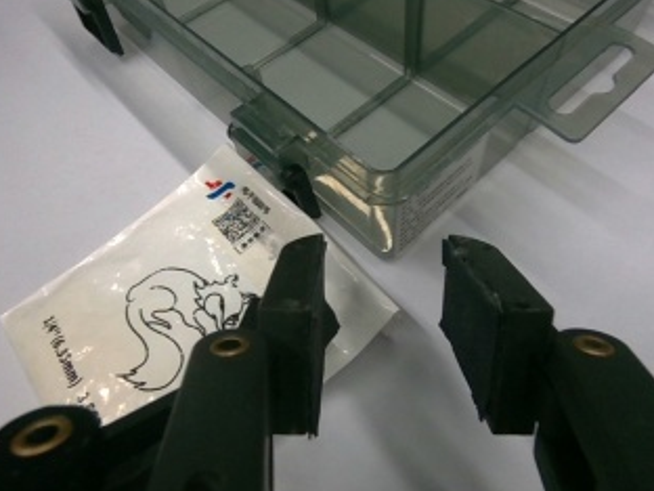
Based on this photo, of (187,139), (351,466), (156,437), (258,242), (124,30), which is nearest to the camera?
(156,437)

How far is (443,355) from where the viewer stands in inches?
4.52

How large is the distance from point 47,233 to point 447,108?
13.9 cm

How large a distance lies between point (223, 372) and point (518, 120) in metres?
0.105

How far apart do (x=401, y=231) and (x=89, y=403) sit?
0.090 metres

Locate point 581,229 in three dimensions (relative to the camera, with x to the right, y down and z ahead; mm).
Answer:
(73, -5, 127)

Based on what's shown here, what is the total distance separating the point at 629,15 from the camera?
128 mm

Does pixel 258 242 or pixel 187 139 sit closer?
pixel 258 242

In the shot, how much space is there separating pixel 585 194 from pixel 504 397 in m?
0.089

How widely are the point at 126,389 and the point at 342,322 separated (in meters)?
0.057

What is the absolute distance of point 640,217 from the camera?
12.7 cm

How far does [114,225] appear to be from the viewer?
0.148m

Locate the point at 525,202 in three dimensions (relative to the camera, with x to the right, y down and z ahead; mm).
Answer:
(60, -13, 134)

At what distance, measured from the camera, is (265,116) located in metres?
0.114

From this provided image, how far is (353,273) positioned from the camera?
0.390 ft

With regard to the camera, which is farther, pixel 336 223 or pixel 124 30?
pixel 124 30

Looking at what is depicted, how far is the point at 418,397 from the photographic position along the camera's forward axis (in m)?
0.111

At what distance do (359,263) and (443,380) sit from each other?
3.9 cm

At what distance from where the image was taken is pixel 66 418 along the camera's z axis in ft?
0.192

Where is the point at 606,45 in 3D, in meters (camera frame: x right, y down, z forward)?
(0.072, -0.051, 0.112)

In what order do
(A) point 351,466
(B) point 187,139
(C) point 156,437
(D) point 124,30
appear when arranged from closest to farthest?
(C) point 156,437 → (A) point 351,466 → (B) point 187,139 → (D) point 124,30

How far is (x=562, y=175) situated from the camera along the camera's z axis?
137mm
